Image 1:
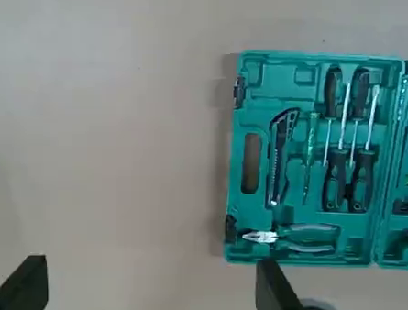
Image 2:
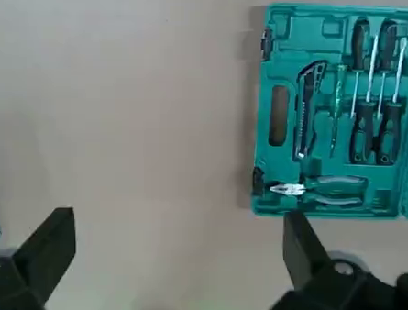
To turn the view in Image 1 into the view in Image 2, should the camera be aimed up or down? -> down
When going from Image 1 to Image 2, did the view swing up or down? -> down
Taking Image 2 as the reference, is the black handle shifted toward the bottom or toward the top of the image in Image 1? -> toward the bottom
